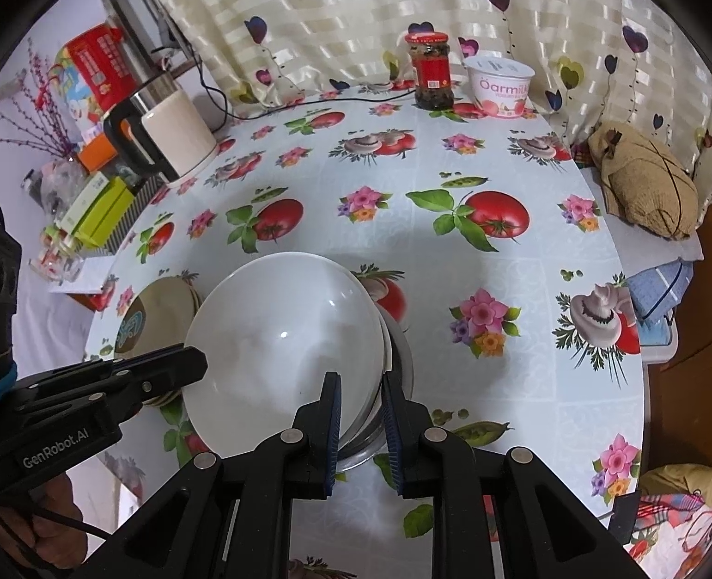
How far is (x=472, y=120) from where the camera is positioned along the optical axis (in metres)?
0.351

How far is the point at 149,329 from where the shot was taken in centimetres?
26.4

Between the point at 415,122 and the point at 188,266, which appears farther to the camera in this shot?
the point at 415,122

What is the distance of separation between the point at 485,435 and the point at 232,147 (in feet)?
2.014

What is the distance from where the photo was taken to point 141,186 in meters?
0.505

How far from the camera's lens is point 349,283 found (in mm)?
138

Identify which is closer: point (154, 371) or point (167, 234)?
point (154, 371)

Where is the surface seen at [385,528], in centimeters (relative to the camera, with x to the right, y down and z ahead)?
(2.1, 16.5, 14.5)

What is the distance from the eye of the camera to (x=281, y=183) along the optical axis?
35.9 centimetres

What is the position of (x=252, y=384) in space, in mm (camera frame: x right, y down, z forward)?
(-63, 57, 158)

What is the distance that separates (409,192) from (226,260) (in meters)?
0.223

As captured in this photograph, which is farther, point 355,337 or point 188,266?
point 188,266

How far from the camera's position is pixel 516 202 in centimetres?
25.4

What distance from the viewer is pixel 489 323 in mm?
203

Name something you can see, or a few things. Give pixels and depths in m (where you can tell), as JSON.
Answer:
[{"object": "flowered oilcloth", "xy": [517, 279], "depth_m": 0.214}, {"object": "white bowl", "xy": [282, 334], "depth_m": 0.169}, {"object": "burlap bag", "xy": [642, 181]}, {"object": "kettle", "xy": [171, 130], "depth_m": 0.387}, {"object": "yoghurt tub", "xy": [500, 85], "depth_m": 0.295}, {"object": "red-lidded jar", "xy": [429, 70], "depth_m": 0.322}]

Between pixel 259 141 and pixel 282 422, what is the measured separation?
1.625 ft

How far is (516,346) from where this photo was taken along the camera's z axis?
188 millimetres

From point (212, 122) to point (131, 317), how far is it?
559 mm
